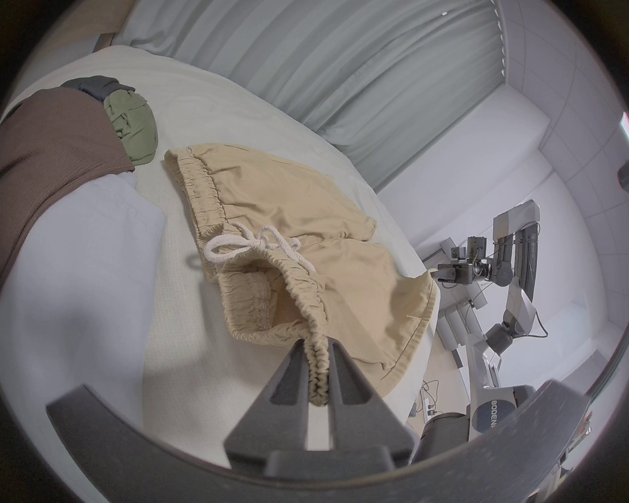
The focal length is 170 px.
Relative to the camera, the spot at x=330, y=250 sits at a depth of 25.2 cm.
In the comparison between the spot at x=248, y=387 and the spot at x=398, y=112, the closer to the camera is the spot at x=248, y=387.
The range from the camera to the spot at x=416, y=142 is 152.7 cm.
The spot at x=371, y=138 appears at a camera distance of 136.5 cm.
